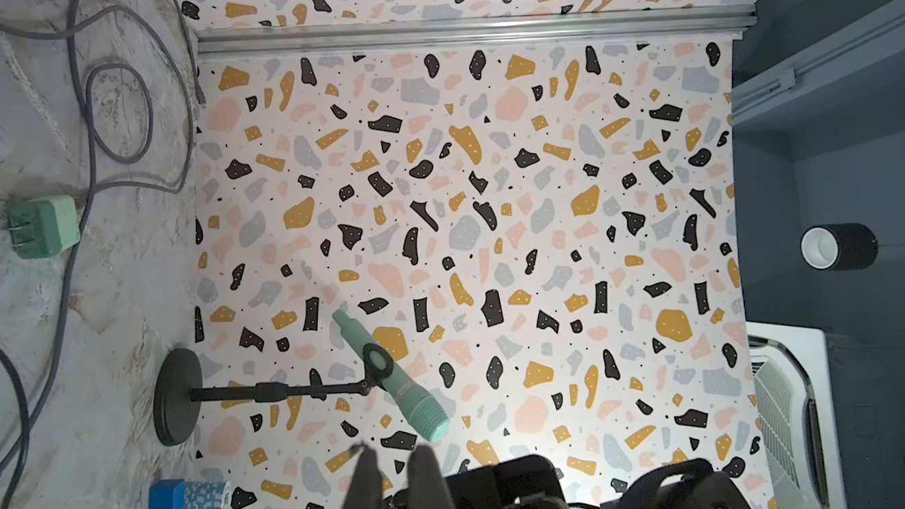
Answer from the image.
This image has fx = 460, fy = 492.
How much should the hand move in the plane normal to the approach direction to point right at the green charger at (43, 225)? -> left by 270 mm, then down by 80 mm
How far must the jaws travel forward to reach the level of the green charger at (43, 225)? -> 252 mm
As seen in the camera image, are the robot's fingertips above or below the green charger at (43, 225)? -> below
